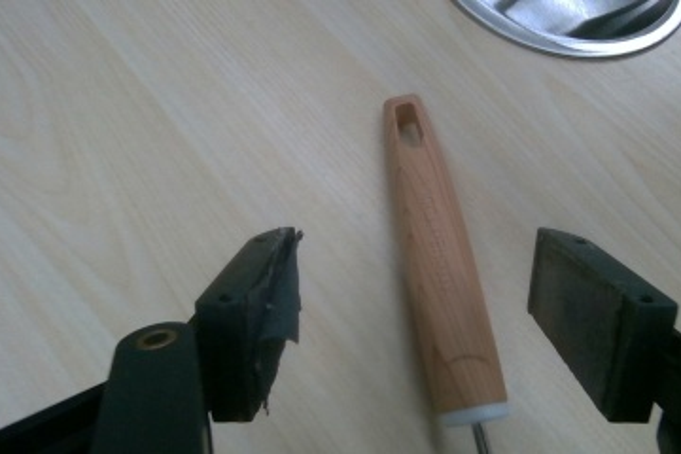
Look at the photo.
> What's the minimum gripper opening that fits around the wooden handle at (x=439, y=275)? I need it in mm. Digits only.
24
> how long is the thing, the wooden handle at (x=439, y=275)
I need it in mm. Digits only.
120
